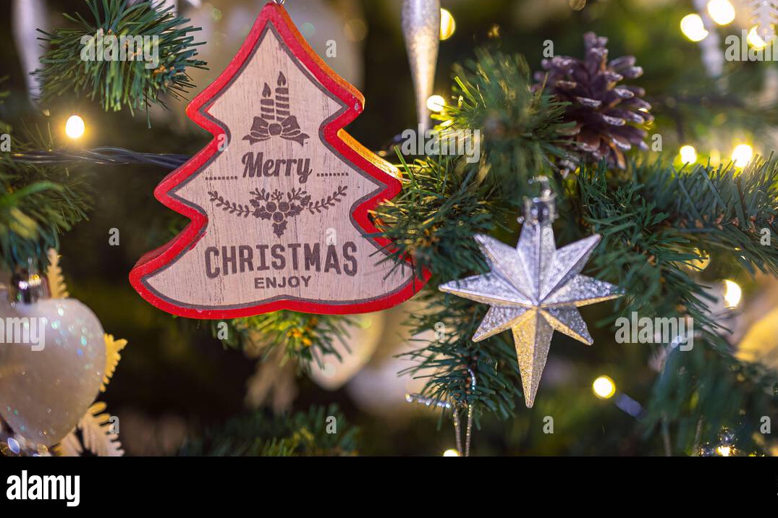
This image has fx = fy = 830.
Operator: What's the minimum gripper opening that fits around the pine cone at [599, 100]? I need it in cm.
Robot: It's about 4 centimetres across.
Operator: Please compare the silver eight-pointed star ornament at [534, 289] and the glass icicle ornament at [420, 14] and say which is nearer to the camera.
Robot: The silver eight-pointed star ornament, by the look of it.
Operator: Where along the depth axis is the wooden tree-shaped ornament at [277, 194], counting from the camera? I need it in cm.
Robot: The depth is 28 centimetres.
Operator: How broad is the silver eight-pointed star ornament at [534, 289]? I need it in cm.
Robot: Best guess: 6 centimetres.
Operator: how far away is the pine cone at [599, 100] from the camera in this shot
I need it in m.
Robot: Its depth is about 0.29 metres.
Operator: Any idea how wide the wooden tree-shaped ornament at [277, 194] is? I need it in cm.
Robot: 10 centimetres wide.
